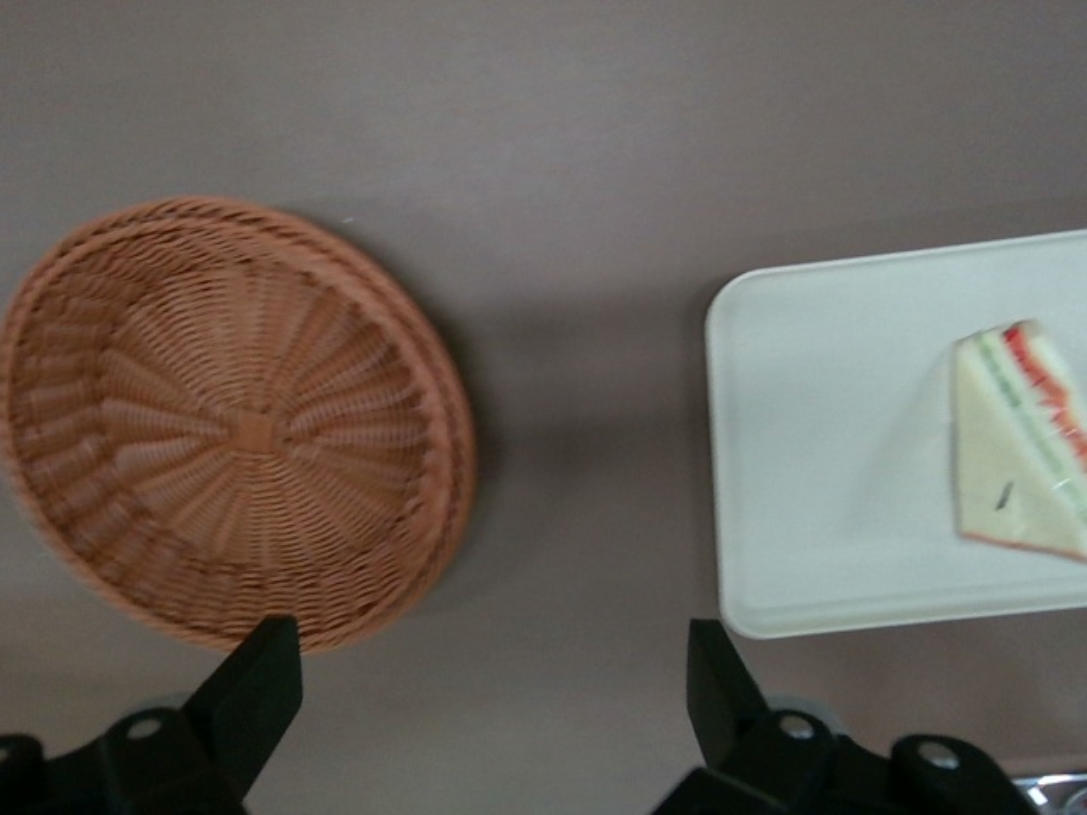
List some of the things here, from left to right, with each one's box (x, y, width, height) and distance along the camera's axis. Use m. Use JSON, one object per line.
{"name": "brown wicker basket", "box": [0, 199, 476, 451], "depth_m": 0.432}
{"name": "white tray", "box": [707, 231, 380, 407], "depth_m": 0.431}

